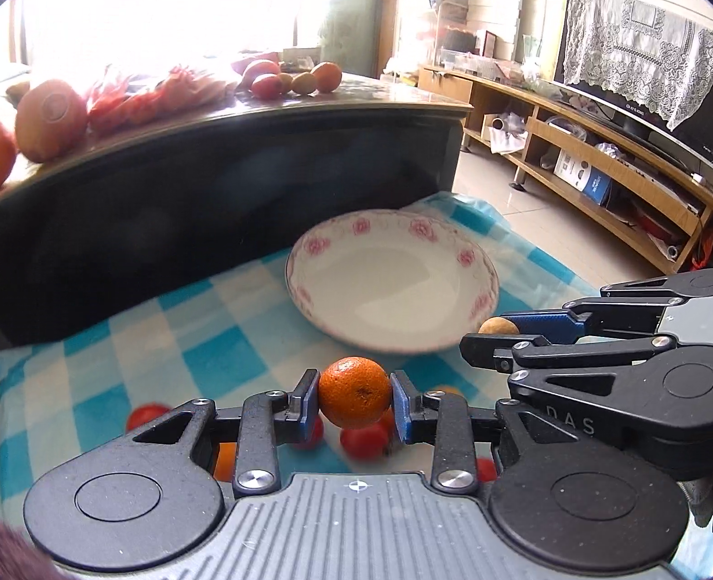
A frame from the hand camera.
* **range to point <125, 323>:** 26.3 cm
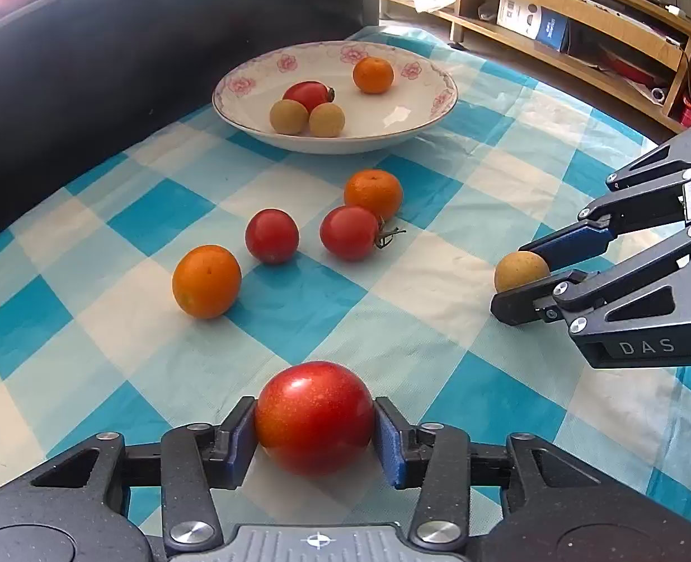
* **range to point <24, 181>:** 25.0 cm
